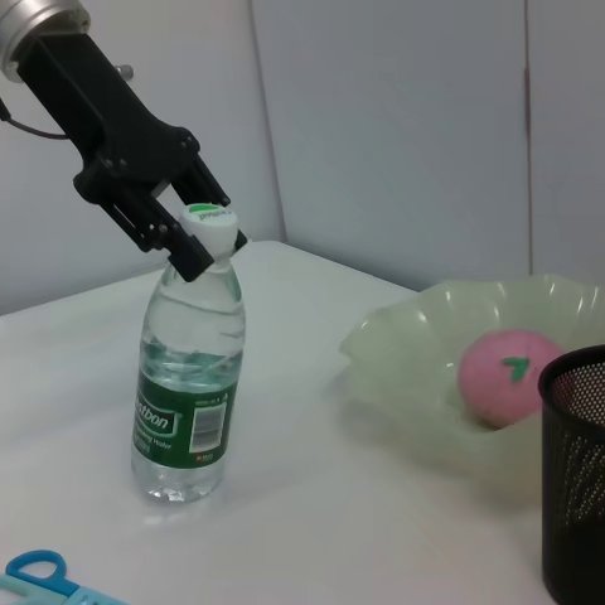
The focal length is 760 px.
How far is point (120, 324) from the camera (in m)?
0.781
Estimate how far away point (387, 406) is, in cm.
46.8
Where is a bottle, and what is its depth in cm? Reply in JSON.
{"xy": [193, 334], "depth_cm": 42.9}
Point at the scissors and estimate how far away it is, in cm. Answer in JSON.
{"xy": [56, 585], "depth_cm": 41.2}
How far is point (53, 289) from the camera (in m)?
0.905
